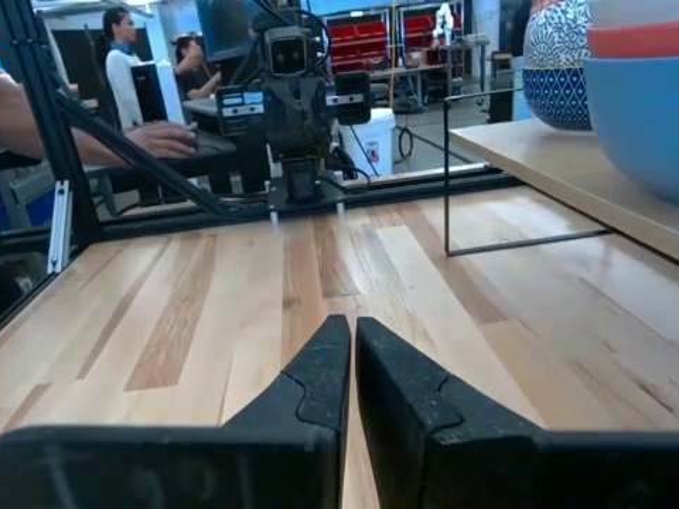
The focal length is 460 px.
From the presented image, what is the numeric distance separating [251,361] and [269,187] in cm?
46.4

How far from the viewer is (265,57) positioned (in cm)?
53.6

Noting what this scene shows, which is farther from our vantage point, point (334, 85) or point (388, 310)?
point (334, 85)

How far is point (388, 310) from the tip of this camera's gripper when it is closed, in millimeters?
347

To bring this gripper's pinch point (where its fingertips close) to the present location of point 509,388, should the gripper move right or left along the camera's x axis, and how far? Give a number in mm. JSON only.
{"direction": "right", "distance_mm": 118}

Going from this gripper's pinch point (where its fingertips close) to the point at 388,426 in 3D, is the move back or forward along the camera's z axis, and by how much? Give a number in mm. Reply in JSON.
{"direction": "back", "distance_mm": 34}

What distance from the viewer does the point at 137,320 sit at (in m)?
0.475

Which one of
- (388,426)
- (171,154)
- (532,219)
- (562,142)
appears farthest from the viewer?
(171,154)

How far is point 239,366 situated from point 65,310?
0.265 m

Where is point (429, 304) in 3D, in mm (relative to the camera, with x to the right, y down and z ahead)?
(87, 49, 454)

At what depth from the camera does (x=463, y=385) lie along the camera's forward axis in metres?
0.072

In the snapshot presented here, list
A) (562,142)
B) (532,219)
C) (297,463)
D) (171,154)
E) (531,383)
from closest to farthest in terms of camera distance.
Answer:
(297,463), (531,383), (562,142), (532,219), (171,154)

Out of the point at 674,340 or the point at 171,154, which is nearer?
the point at 674,340

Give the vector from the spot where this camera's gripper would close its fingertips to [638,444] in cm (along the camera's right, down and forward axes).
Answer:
(1.9, -0.5, -7.3)

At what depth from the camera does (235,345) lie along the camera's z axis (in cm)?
41.8

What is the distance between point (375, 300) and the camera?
472 mm

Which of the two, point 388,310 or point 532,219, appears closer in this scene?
point 388,310

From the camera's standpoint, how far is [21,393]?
37.7 cm

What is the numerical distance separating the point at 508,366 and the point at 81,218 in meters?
0.659

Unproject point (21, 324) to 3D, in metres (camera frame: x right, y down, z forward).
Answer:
(-0.359, 0.079, 0.492)

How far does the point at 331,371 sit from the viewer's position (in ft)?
0.246

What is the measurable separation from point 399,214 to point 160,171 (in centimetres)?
37.3

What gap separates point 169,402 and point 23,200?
2215 mm

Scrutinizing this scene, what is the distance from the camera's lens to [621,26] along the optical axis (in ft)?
0.698

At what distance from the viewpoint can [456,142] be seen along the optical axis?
46.8 cm

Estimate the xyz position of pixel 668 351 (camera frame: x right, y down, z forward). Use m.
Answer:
(0.248, 0.073, 0.359)

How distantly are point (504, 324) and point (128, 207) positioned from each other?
0.701 metres
